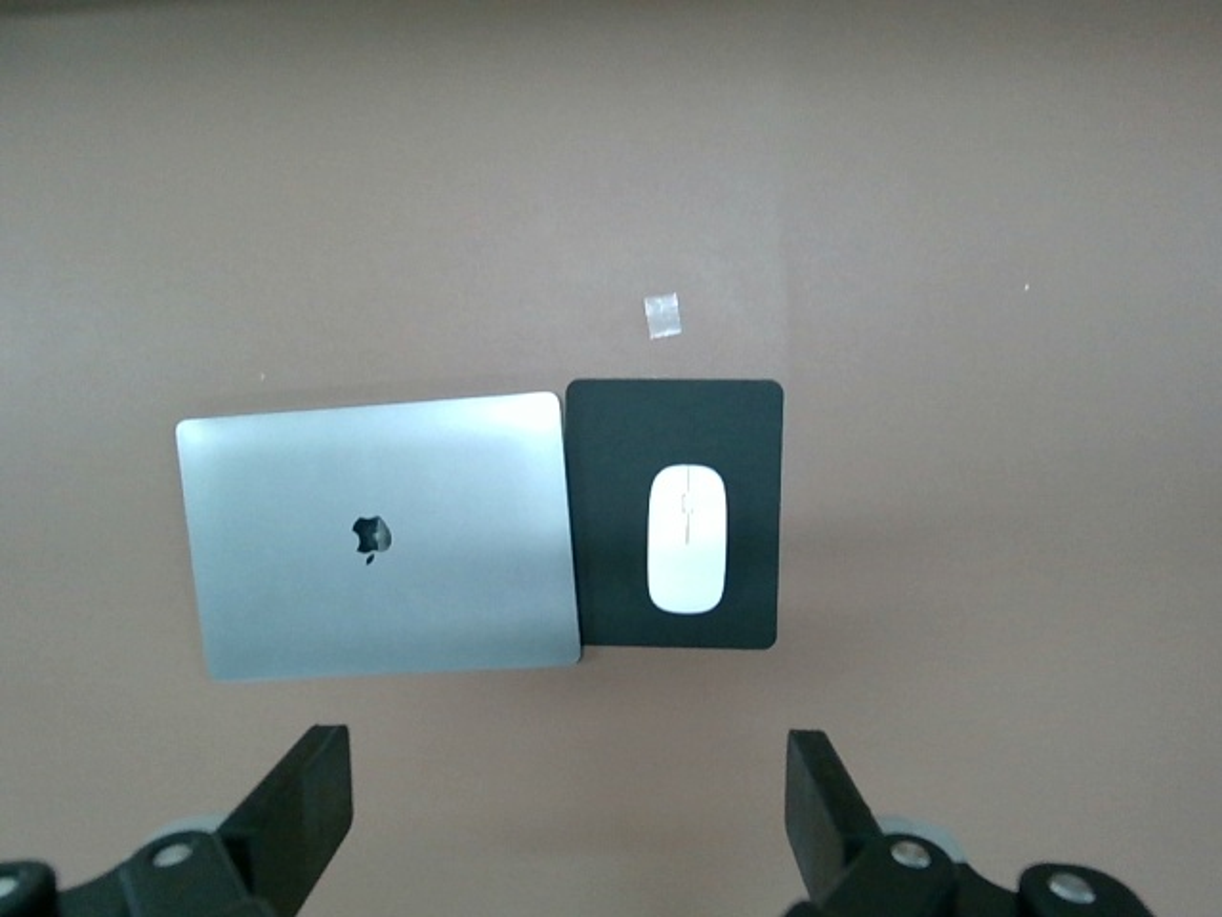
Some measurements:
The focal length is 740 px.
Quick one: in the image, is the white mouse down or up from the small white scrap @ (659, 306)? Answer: down
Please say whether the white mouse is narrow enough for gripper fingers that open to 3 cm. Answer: no
